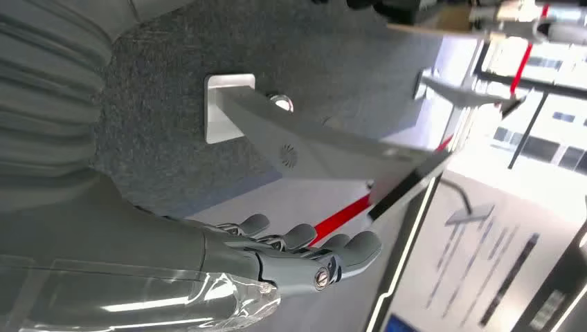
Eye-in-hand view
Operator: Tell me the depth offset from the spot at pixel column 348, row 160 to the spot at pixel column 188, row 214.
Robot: ~738 mm
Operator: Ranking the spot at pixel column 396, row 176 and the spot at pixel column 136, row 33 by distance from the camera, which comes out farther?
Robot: The spot at pixel column 136, row 33
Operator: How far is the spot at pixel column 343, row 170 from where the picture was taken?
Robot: ~1072 mm
